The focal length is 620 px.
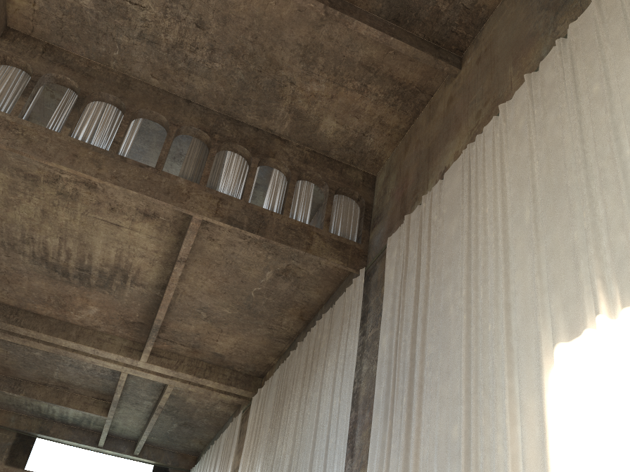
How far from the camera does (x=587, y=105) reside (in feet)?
23.0

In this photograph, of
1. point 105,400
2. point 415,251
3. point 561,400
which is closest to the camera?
point 561,400

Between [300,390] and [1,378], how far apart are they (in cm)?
1277

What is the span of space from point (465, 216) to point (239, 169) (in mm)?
6050

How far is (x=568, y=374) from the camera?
18.2ft

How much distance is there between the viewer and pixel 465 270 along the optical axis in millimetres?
8132

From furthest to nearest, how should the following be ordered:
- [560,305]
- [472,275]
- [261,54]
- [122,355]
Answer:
[122,355]
[261,54]
[472,275]
[560,305]

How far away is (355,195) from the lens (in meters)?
14.0

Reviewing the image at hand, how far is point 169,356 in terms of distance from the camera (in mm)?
17795

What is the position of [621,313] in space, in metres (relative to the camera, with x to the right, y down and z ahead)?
(2.64, 0.66, 5.22)

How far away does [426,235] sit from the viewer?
9835 mm

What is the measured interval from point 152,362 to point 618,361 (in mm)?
14603

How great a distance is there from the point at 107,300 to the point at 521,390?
1244cm

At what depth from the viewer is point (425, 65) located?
1206 cm

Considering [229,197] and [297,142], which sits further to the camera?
[297,142]

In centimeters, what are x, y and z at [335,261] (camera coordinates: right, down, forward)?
(42, 52, 1254)

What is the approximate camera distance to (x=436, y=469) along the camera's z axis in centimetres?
700

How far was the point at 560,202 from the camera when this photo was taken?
674cm

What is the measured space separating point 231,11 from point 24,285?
29.5ft

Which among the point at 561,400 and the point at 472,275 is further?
the point at 472,275

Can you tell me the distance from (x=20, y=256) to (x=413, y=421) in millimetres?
11061

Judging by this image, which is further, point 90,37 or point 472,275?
point 90,37

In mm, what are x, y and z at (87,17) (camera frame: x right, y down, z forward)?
(-4247, -4045, 12298)
